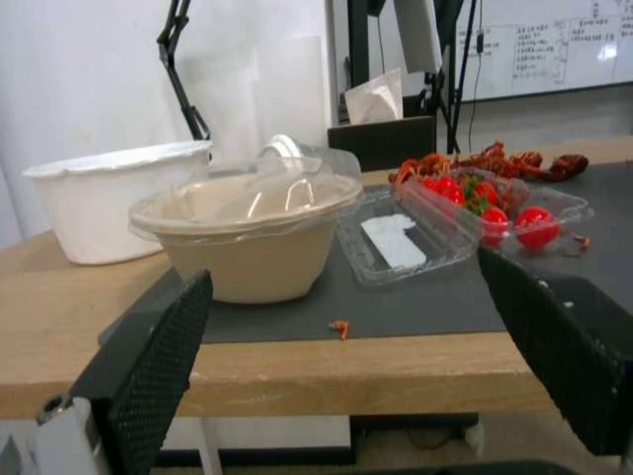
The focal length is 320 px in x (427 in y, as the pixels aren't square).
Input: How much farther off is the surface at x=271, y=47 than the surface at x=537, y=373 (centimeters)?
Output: About 66.8 centimeters
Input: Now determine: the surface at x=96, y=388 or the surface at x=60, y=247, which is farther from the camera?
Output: The surface at x=60, y=247
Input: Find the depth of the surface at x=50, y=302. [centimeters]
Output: About 32.4 centimeters
